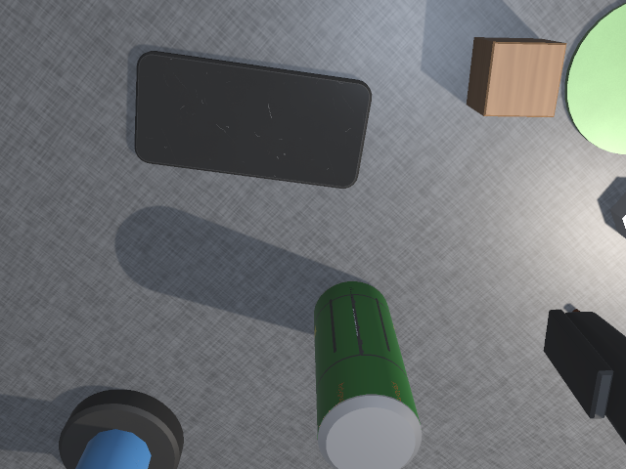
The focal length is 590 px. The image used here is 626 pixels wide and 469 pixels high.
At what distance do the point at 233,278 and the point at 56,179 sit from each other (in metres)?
0.132

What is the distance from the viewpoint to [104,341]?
1.398 feet

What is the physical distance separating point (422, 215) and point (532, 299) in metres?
0.105

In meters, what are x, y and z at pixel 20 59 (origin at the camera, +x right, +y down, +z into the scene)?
(-0.175, -0.105, 0.352)

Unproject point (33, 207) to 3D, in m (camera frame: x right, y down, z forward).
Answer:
(-0.184, -0.018, 0.387)

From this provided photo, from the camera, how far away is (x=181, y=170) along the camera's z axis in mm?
379

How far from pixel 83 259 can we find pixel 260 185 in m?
0.133

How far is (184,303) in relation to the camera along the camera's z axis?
41.5 cm

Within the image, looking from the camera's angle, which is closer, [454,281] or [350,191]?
[350,191]

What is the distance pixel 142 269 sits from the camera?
40.5 centimetres

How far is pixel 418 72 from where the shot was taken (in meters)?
0.358

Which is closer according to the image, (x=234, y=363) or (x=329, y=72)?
(x=329, y=72)

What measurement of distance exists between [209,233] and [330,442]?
0.542 ft

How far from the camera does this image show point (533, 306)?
420 millimetres

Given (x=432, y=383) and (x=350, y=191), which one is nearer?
(x=350, y=191)

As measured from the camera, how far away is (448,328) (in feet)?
1.399

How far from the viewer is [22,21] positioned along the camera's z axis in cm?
34.4
